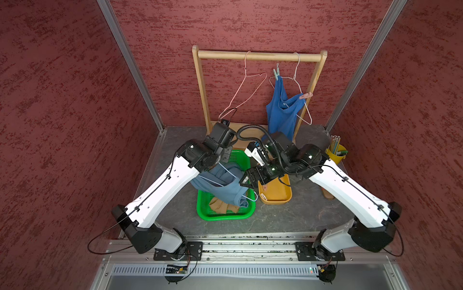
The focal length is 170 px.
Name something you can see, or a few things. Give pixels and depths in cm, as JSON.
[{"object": "white wire hanger", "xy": [310, 123], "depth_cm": 74.4}, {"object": "pink wire hanger", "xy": [265, 73], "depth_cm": 94.6}, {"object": "teal clothespin", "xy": [277, 75], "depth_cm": 86.7}, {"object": "pink clothespin", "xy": [308, 95], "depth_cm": 72.9}]
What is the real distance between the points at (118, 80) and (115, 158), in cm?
36.7
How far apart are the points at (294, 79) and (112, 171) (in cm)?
91.2
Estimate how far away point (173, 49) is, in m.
0.859
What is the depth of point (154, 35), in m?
0.815
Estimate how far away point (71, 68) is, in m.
0.588
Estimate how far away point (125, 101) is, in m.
0.879
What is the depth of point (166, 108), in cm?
114.1
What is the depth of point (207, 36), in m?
0.812
